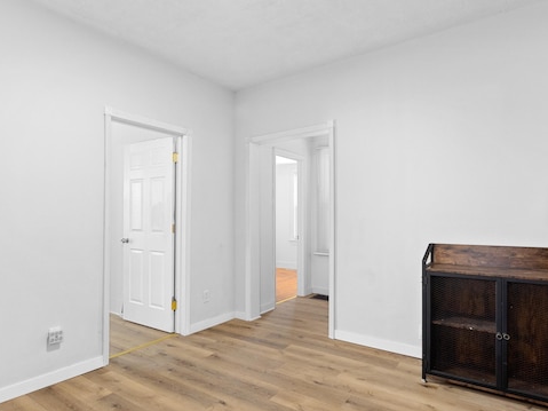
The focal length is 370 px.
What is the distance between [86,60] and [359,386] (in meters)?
3.18

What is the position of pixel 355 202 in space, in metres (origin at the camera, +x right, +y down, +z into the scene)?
(0.76, -0.03, 3.47)

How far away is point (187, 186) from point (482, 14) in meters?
2.85

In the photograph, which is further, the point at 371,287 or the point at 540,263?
the point at 371,287

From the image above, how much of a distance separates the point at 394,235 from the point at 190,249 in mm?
1959

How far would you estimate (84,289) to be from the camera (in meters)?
2.75

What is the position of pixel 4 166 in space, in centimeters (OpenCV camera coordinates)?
(-176, -25, 233)

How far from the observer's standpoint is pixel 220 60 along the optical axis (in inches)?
139

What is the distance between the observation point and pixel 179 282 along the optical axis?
12.0 feet

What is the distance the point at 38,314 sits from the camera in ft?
8.11

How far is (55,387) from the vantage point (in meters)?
2.47

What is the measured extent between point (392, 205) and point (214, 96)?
2.23 meters

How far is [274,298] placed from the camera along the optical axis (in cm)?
476

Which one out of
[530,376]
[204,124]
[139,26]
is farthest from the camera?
[204,124]

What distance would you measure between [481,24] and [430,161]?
1080mm

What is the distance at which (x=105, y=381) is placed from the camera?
2.58 metres

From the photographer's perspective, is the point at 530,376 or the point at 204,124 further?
the point at 204,124

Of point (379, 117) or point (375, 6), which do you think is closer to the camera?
point (375, 6)

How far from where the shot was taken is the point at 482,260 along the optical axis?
280 centimetres

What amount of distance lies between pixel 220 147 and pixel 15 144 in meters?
2.08

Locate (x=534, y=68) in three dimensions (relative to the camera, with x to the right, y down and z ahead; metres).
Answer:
(1.85, -0.97, 2.72)

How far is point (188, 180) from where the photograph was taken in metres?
3.68

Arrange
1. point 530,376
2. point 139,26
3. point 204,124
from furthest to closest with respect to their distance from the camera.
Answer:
point 204,124
point 139,26
point 530,376
